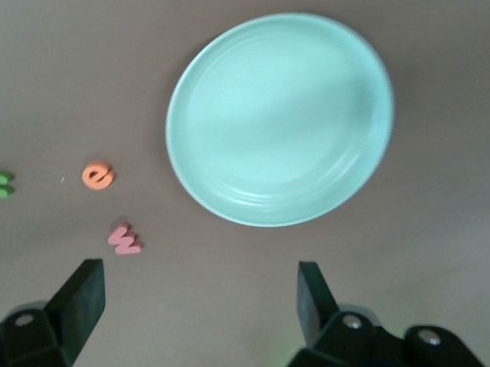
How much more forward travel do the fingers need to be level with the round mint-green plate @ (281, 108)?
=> Approximately 18.8cm
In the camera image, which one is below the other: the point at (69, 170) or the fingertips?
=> The fingertips
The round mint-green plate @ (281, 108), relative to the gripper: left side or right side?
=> Right
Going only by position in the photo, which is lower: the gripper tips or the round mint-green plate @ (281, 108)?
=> The gripper tips
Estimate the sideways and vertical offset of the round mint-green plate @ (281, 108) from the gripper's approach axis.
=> Right 6.0cm, then up 6.4cm
